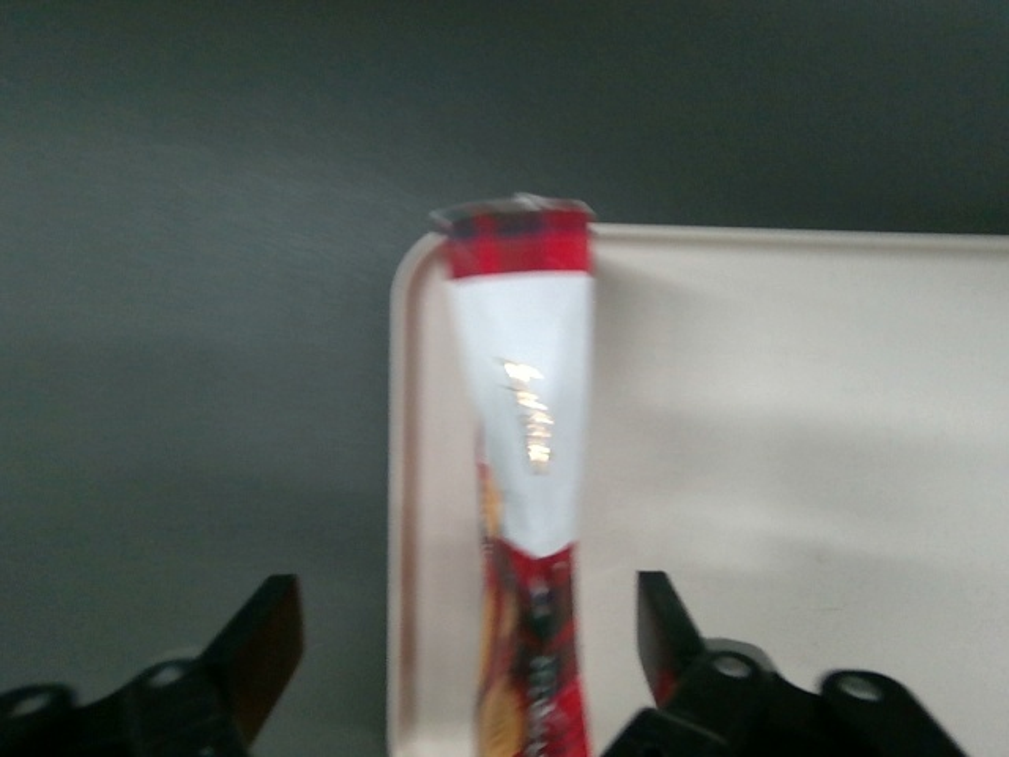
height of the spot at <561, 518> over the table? It's 0.115 m up.
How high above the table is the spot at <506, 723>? It's 0.109 m up.
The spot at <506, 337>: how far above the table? Its height is 0.118 m.
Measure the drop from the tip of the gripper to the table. The drop is 0.112 m.
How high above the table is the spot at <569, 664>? It's 0.109 m up.
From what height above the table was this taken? The camera is at 0.269 m.
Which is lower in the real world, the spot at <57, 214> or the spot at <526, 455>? It's the spot at <57, 214>.
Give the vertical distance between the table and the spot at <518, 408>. Its height is 0.118 m.
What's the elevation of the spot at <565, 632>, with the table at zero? It's 0.110 m up.
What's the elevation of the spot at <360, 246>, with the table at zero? It's 0.000 m up.
